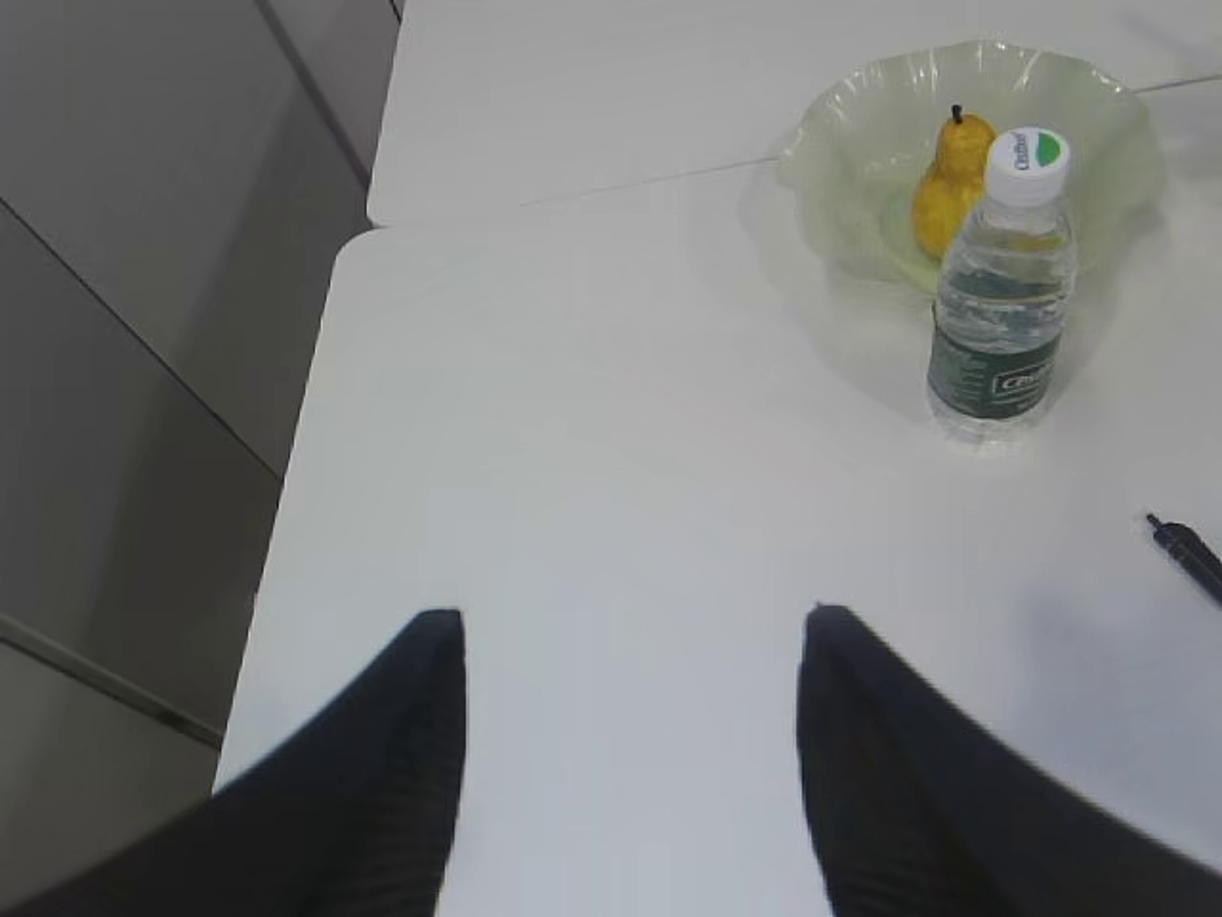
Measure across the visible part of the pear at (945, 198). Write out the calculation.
Real span ≈ 8.1 cm
Opposite edges: (924, 251), (979, 119)
Apparent span = √((979 - 924)² + (251 - 119)²) = 143 px
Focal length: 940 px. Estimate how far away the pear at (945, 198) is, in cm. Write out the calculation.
Depth = focal length × real span / apparent span = 940 × 8.1 / 143 = 53.2 cm
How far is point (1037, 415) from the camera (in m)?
0.503
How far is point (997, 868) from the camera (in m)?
0.066
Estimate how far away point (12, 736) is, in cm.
83.9
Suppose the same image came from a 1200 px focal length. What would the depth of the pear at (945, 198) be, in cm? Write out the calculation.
Depth = focal length × real span / apparent span = 1200 × 8.1 / 143 = 68.0 cm
